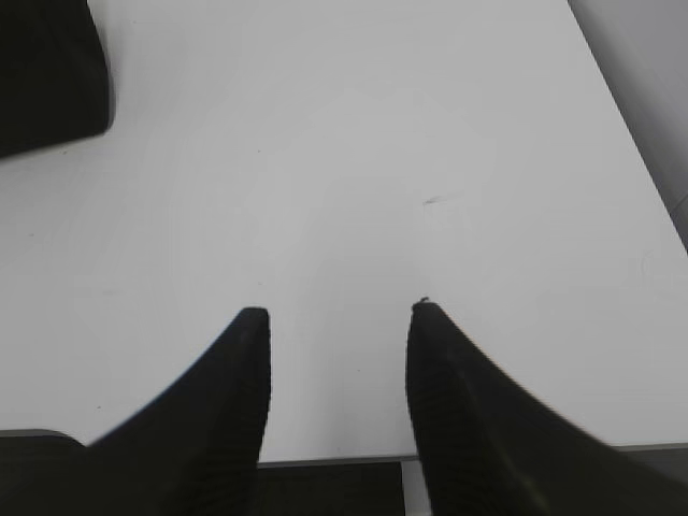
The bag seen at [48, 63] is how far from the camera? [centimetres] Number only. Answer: 35.5
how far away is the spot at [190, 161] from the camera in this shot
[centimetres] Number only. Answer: 40.5
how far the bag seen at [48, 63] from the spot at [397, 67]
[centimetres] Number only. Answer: 27.0
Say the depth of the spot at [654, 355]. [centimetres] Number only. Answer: 32.5
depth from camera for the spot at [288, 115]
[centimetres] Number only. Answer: 43.3
